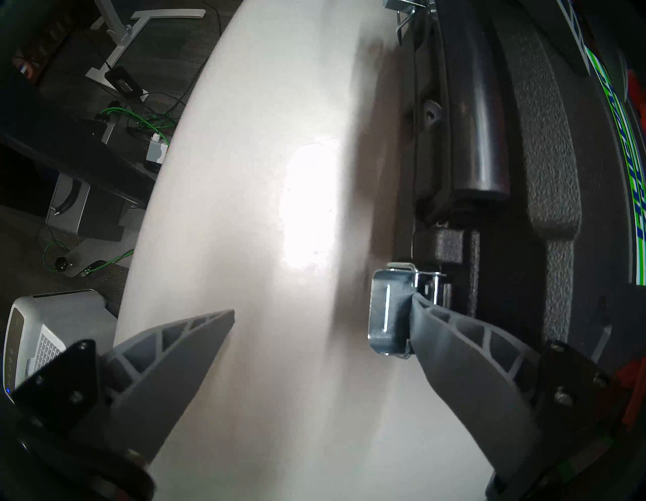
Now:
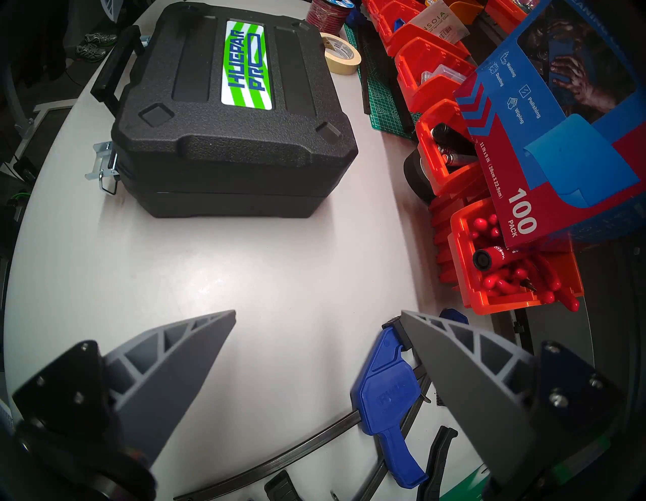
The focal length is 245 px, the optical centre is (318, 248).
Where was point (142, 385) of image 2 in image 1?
on the gripper
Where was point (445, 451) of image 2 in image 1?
out of view
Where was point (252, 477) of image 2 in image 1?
out of view
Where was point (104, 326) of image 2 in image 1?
[300, 416]
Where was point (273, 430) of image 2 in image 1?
out of view
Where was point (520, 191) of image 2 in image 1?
out of view
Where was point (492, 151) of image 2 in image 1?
out of view
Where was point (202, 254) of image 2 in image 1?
hidden
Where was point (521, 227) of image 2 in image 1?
out of view
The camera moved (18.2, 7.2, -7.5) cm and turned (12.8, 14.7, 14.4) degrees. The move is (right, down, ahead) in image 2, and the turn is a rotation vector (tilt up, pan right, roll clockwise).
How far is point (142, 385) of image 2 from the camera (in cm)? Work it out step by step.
Match in image 1: it moves with the camera, so can't triangulate
Estimated depth: about 5.3 cm
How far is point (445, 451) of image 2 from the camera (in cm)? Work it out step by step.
Match in image 1: out of view, so can't triangulate
Estimated depth: about 24.6 cm
